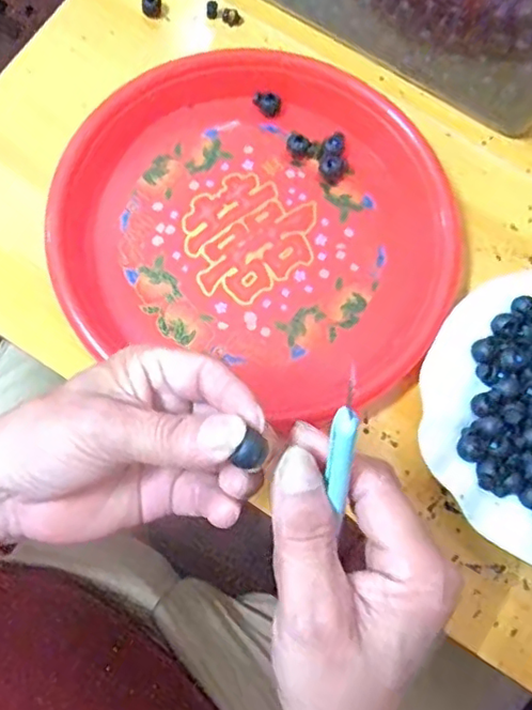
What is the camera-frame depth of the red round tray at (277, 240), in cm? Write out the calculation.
Opposite edges: (44, 237), (463, 237)
True size across the view ~ 27.5 cm
Size in the image = 463 - 44 = 419 px
Focal length ~ 620 px
Depth = focal length * true size / size in the image = 620 * 27.5 / 419 = 40.7 cm
